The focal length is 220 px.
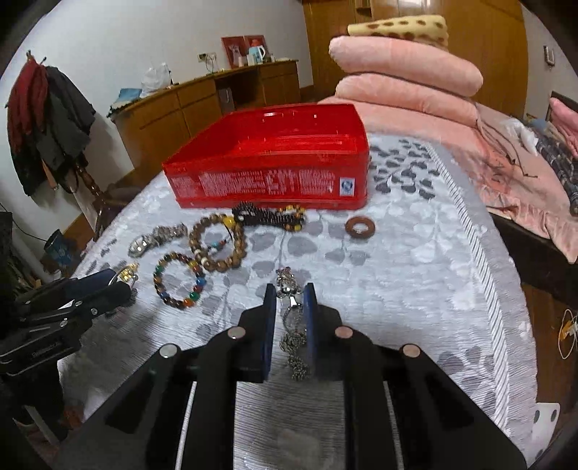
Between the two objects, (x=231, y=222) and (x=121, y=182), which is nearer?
(x=231, y=222)

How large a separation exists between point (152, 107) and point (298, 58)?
2.85 metres

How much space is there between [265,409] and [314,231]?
16.3cm

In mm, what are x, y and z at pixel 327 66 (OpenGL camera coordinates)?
(645, 2927, -2937)

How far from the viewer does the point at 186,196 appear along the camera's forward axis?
0.860 feet

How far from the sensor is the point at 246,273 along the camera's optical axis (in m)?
0.19

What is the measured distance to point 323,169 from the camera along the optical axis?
8.07 inches

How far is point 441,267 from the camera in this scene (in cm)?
16.6

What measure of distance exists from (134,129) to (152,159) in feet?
0.92

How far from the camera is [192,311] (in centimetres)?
17.0

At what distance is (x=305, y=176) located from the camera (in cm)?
21.5

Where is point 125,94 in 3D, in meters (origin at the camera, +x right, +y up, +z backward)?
(-1.266, 1.100, -1.087)

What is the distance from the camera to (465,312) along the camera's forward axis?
0.13 m

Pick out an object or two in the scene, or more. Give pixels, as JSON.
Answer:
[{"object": "brown ring", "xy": [359, 227]}, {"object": "silver chain necklace", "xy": [291, 318]}]

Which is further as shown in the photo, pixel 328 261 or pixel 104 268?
pixel 104 268

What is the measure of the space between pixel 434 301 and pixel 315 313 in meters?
0.12

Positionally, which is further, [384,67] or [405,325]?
[384,67]

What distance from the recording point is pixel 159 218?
0.898 ft
